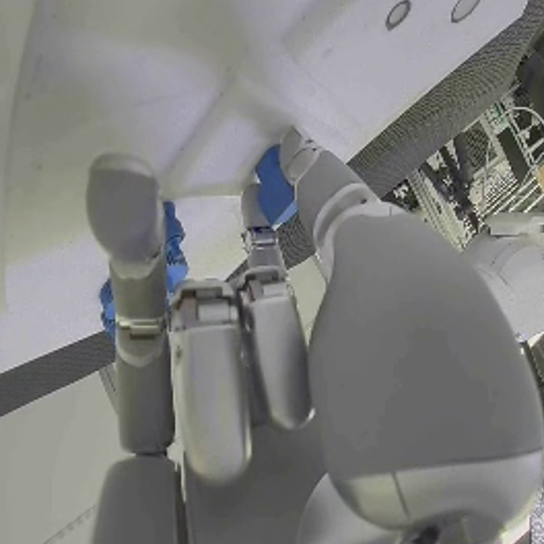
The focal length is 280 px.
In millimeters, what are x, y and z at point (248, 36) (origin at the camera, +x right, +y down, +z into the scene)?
(-9, -57, 74)

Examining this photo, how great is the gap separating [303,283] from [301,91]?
49.45 inches

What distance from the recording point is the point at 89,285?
0.145 m

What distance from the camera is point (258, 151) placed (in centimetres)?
13.2

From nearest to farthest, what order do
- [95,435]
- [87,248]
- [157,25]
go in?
[157,25] < [87,248] < [95,435]

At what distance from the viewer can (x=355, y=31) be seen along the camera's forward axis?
0.088 meters

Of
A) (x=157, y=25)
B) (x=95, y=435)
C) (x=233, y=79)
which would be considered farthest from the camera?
(x=95, y=435)

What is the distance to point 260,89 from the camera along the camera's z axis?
0.097m

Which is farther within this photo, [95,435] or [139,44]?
[95,435]

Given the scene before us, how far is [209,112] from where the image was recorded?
94 millimetres

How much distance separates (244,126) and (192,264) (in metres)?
0.127

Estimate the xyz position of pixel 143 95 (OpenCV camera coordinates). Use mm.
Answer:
(-40, -40, 73)

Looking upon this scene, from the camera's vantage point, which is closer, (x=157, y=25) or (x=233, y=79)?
(x=157, y=25)

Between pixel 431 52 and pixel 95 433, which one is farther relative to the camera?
pixel 95 433

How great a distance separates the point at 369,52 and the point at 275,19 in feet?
0.175

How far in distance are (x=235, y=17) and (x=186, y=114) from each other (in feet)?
0.105

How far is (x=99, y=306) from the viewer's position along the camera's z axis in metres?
0.175

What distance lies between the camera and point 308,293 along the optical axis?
1.328 meters

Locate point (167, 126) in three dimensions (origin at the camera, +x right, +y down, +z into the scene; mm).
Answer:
(-37, -39, 89)

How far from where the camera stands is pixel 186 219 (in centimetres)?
15.4

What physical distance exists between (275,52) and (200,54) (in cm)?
2.7

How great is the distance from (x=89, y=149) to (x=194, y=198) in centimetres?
6.6

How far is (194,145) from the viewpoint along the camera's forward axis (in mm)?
104
